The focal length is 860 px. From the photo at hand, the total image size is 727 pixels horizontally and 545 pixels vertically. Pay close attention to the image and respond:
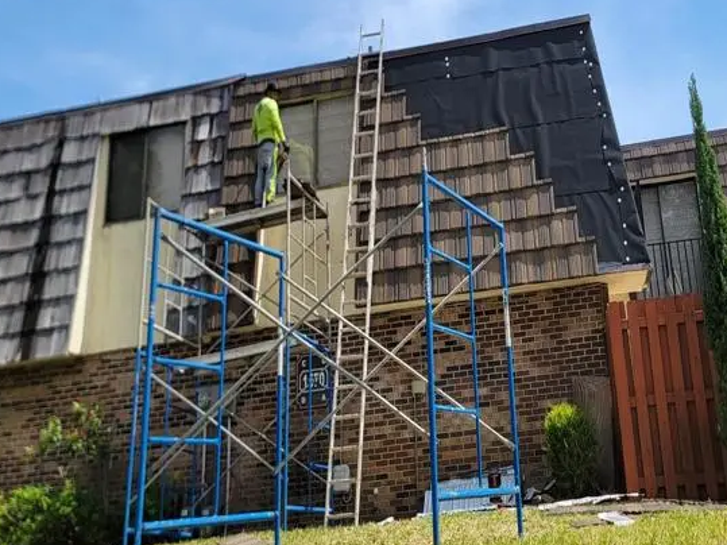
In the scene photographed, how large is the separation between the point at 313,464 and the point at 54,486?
3.77 meters

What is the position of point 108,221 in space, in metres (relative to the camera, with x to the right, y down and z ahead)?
(-3.51, -0.70, 11.91)

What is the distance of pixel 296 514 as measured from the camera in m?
9.63

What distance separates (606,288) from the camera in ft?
30.7

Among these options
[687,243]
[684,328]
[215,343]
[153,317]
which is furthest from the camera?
[687,243]

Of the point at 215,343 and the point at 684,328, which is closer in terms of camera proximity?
the point at 684,328

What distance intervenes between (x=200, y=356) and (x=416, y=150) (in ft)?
11.8

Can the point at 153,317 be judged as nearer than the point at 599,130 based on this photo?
Yes

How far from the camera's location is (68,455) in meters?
10.9

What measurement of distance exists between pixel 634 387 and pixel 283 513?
370cm

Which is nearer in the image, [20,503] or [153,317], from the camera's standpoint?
[153,317]

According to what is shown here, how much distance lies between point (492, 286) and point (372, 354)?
1600 millimetres

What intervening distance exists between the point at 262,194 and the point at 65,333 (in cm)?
318

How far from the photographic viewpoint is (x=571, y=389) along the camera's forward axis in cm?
902

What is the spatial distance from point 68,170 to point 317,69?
3.82m

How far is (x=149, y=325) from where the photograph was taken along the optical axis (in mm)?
5847

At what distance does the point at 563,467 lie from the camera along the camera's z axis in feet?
27.1

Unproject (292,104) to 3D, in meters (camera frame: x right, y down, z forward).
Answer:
(-0.97, -2.27, 11.64)

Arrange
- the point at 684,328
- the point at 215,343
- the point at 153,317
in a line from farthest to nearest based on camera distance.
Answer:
the point at 215,343 > the point at 684,328 > the point at 153,317

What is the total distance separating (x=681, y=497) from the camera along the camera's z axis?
26.9 ft

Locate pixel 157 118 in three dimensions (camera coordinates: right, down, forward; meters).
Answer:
(-2.90, -2.17, 12.14)

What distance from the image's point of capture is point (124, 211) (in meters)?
11.9

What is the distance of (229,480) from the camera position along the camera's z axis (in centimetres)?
1002
